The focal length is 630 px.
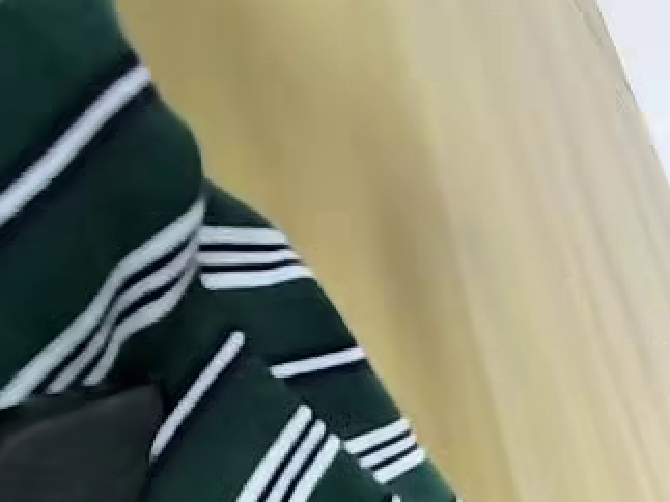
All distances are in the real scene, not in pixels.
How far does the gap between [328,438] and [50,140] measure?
0.076m

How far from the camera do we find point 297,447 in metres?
0.122

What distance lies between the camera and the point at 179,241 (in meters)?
0.117

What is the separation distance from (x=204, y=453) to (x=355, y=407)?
6.1cm

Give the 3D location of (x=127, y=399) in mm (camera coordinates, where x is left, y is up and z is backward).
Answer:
(28, -20, -84)

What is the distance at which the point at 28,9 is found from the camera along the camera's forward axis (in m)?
0.094

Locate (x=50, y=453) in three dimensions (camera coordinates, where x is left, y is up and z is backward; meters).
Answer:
(0.031, -0.022, -0.068)

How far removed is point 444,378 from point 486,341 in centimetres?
3.9

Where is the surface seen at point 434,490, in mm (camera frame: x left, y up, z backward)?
(-29, -69, -173)

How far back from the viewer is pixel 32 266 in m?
0.095

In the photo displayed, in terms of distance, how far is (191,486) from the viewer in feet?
0.341

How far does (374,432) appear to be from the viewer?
16.4 centimetres

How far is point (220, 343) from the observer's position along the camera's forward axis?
11.9cm

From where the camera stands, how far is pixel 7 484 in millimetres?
61

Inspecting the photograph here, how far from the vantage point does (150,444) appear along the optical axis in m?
0.090
